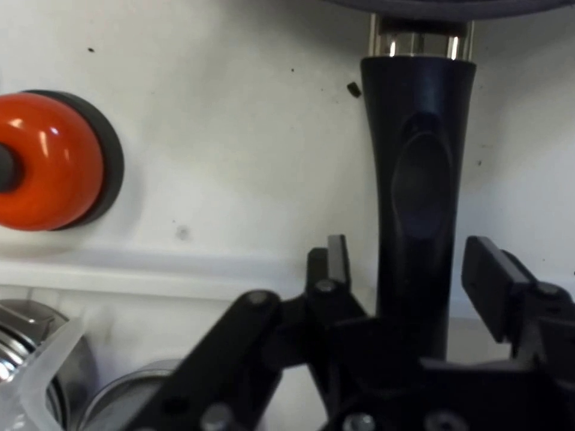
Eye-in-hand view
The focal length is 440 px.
* **measured distance the surface at (70, 45) to the surface at (407, 227) (centimetres):** 18.9
* **proximity winner the surface at (517, 19) vs the surface at (407, 227):** surface at (407, 227)
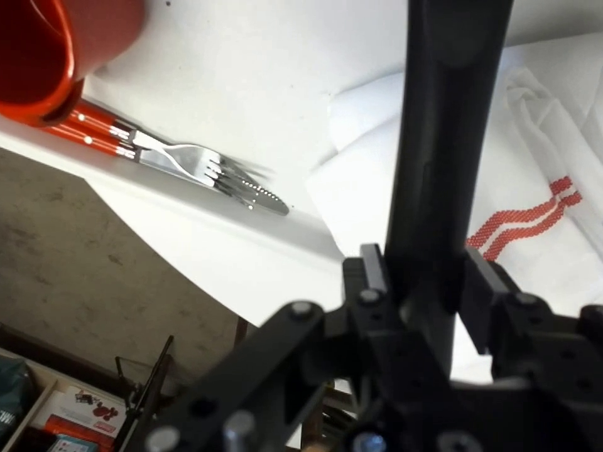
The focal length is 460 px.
* **measured distance the surface at (162, 346) to the surface at (497, 108) (centimetres):** 190.9
* **proximity winner the surface at (162, 346) vs the surface at (571, 19):** surface at (571, 19)
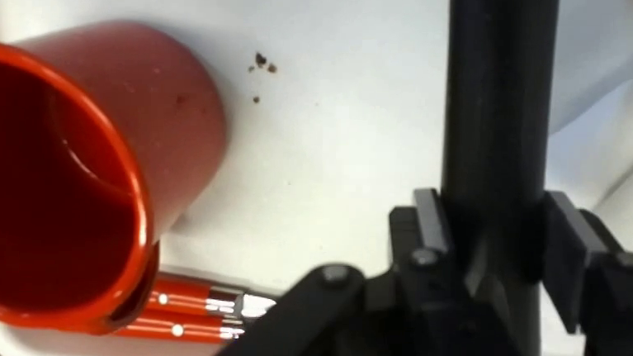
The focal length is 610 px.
* **measured distance the surface at (512, 93) to the surface at (289, 188) (centimetres):** 13.3
* **proximity winner the surface at (627, 16) vs the surface at (76, 246):** surface at (627, 16)
